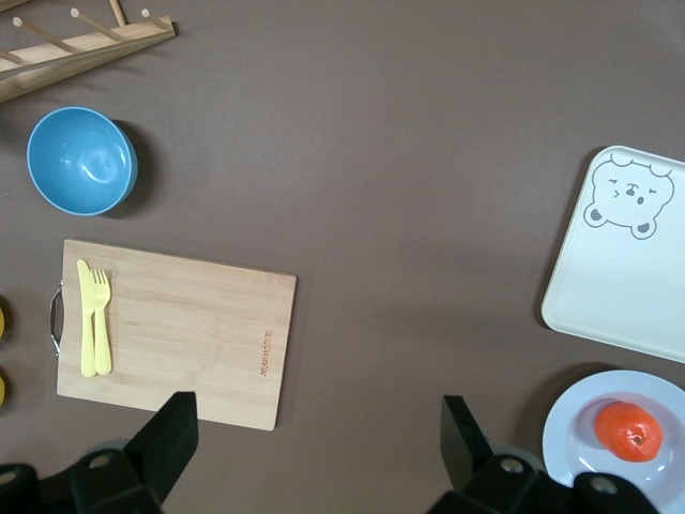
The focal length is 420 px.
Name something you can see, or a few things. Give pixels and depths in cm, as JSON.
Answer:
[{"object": "plate", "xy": [568, 427], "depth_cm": 60.3}]

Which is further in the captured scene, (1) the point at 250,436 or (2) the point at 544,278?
(1) the point at 250,436

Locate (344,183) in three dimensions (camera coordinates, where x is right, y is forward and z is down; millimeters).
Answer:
(-2, 571, -107)

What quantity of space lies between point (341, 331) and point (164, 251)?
279mm

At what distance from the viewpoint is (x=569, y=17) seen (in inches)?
21.00

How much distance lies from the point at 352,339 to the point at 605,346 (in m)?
0.37

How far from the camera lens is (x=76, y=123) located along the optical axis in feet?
1.75

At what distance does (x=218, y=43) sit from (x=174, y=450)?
1.811 ft

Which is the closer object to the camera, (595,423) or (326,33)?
(326,33)

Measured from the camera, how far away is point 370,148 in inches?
22.17

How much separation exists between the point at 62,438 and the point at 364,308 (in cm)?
51.2

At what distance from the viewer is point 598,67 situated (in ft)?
1.78

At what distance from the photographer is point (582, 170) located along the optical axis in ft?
1.85

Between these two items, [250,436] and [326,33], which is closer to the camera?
[326,33]

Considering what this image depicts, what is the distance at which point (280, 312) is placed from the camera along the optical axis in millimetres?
589

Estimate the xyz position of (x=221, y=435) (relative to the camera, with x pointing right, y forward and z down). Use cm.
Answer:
(-19.2, 63.4, 26.7)

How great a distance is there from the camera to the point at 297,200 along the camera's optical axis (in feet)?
1.89

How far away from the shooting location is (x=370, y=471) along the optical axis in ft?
2.10
